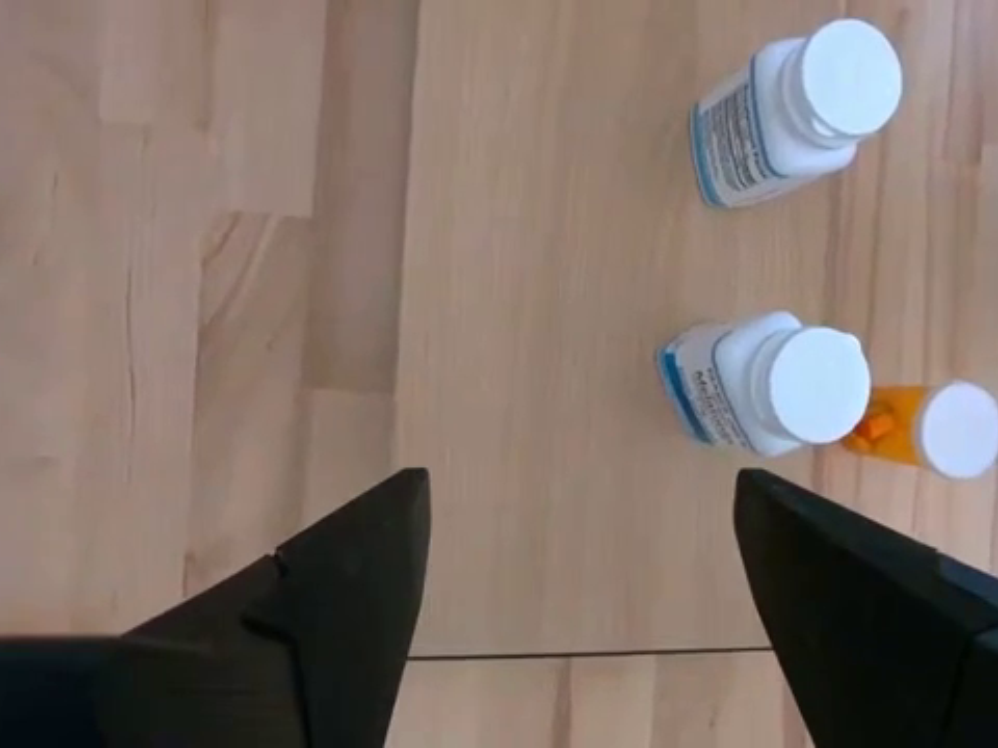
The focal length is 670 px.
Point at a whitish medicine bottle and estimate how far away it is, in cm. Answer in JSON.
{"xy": [778, 123], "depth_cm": 24.1}
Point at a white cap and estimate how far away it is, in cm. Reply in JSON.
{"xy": [959, 426], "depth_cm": 31.1}
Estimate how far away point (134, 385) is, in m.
0.29
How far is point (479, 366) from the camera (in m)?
0.28
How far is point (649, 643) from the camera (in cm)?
29.9
